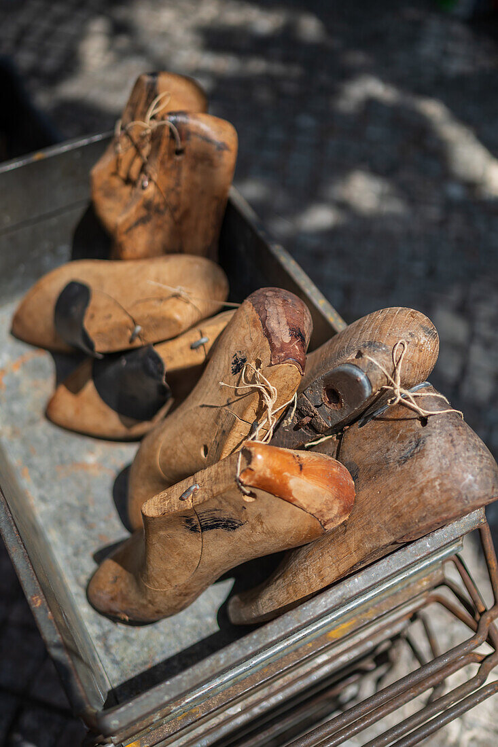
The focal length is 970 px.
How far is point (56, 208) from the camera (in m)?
1.080
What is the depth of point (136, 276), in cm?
95.4
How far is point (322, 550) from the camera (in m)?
0.767
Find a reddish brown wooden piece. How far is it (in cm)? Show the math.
Position in the image: (218, 528)
Edges: (88, 597), (342, 465)
Apparent size = sqrt((342 - 88)^2 + (597 - 465)^2) = 286 px
Real size ≈ 22.0 cm
Distance from the camera = focal length * real size / apparent size = 970 * 22.0 / 286 = 74.6 cm
